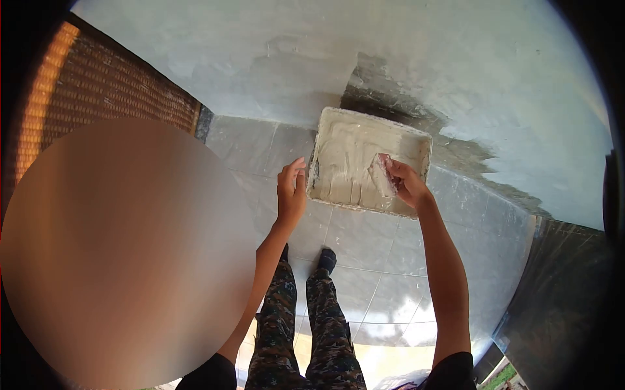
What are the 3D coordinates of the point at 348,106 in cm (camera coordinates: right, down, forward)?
(12.6, -32.6, 63.1)

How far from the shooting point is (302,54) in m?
0.386

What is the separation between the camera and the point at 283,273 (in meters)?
0.959

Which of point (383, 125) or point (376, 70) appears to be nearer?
point (376, 70)

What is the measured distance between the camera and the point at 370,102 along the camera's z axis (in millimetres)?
558

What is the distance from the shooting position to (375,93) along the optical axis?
0.496 m

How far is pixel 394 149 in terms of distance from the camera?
59.8cm

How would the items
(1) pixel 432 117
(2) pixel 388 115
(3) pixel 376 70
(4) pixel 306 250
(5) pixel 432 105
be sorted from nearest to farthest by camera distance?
(3) pixel 376 70
(5) pixel 432 105
(1) pixel 432 117
(2) pixel 388 115
(4) pixel 306 250

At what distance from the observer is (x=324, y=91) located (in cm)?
57.0

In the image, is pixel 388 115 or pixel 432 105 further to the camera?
pixel 388 115

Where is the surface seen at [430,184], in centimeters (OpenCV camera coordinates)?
(73.4, -9.9, 108.2)

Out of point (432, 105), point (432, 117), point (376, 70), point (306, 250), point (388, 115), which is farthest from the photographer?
point (306, 250)

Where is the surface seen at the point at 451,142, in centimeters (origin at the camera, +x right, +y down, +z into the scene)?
(53.6, -22.3, 60.7)

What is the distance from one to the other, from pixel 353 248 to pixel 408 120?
0.748 meters

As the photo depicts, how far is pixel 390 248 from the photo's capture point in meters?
1.099

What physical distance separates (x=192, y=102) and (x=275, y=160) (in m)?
0.619

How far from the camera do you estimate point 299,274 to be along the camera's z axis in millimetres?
1135

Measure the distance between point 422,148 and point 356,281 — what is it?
844 millimetres

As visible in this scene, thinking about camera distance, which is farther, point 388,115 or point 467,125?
point 388,115

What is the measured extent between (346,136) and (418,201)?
0.287 m

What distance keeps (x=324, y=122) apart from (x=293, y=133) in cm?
50.9

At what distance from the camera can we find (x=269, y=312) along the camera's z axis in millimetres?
672

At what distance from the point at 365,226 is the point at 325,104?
0.683 metres
